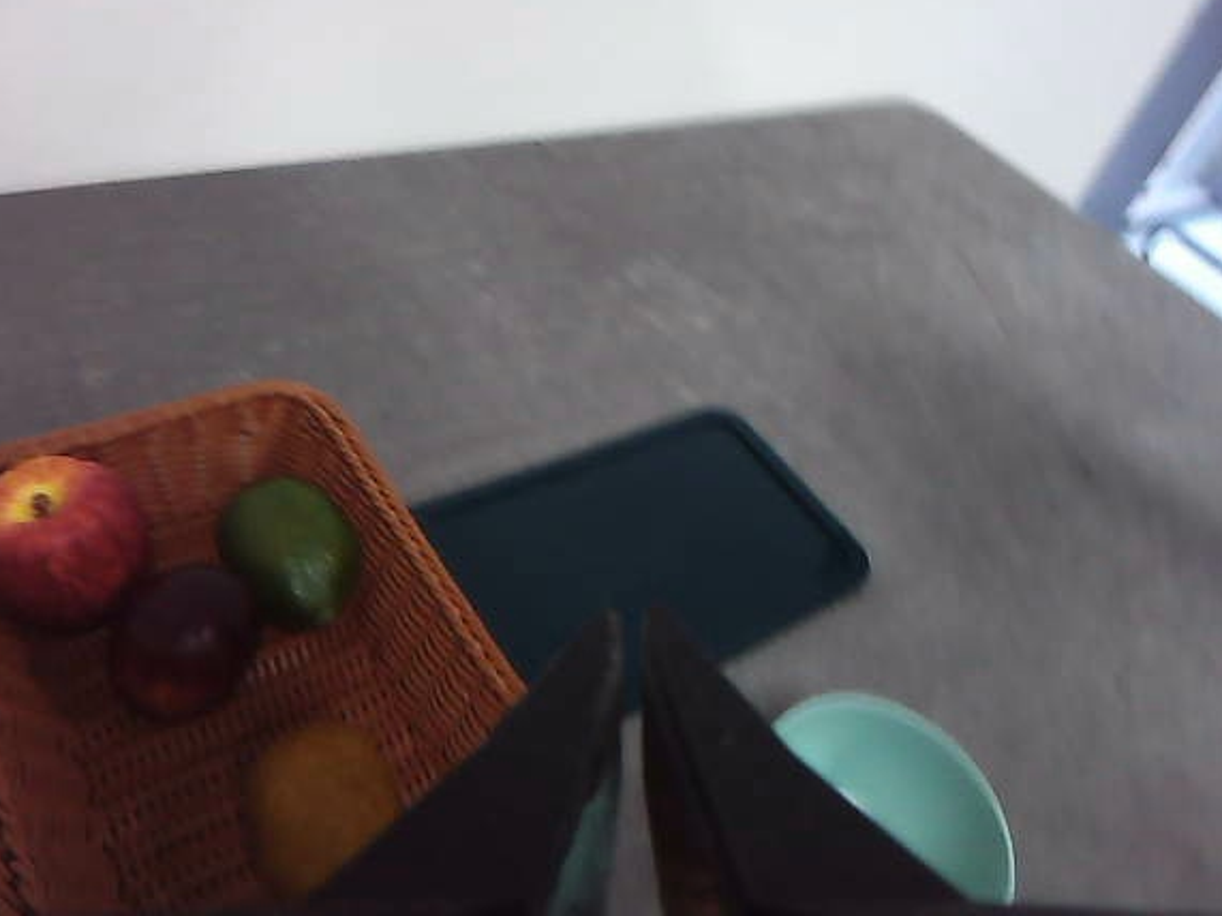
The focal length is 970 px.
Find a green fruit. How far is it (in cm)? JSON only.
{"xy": [292, 551], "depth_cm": 44.9}
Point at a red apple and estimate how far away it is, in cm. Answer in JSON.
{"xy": [58, 533], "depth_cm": 41.0}
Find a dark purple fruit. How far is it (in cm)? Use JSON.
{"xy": [185, 638], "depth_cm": 40.2}
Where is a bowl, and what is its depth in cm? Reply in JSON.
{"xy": [906, 799], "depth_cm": 47.4}
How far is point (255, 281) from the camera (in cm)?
67.0
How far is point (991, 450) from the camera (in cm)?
72.2
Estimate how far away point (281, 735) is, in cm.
44.0
